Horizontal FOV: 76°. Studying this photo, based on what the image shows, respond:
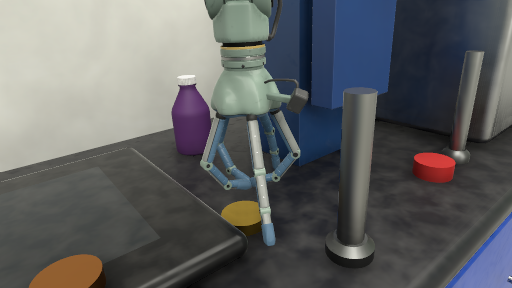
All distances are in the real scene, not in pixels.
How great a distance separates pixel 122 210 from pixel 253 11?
347 mm

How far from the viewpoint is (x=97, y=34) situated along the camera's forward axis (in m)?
1.25

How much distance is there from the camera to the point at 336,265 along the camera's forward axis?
1.381 ft

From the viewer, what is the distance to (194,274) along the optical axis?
1.275 ft

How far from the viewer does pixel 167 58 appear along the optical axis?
1450mm

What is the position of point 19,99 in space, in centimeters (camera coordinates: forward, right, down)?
(115.5, -83.2, -15.7)

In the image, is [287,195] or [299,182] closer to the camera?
[287,195]

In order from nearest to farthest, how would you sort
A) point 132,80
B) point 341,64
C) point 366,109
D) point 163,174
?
point 366,109
point 341,64
point 163,174
point 132,80

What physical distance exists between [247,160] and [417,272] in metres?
0.42

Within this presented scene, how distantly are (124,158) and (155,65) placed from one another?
836mm

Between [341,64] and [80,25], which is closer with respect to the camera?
[341,64]

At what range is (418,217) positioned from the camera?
508 mm

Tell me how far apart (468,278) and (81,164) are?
78.0cm

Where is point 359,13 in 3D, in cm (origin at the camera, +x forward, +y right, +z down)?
(56.1, 17.7, -22.3)

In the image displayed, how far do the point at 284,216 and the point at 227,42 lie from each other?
0.28m

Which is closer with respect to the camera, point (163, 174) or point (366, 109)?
point (366, 109)

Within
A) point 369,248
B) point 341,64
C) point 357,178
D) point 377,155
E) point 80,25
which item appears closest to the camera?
point 357,178

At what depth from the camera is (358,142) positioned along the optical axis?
0.37 m

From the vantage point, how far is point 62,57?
1.20 m

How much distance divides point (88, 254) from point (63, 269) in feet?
0.17

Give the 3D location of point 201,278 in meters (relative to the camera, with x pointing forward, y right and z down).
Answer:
(0.399, -0.066, 0.163)

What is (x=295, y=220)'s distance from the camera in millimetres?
516

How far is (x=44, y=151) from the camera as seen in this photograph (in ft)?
4.08
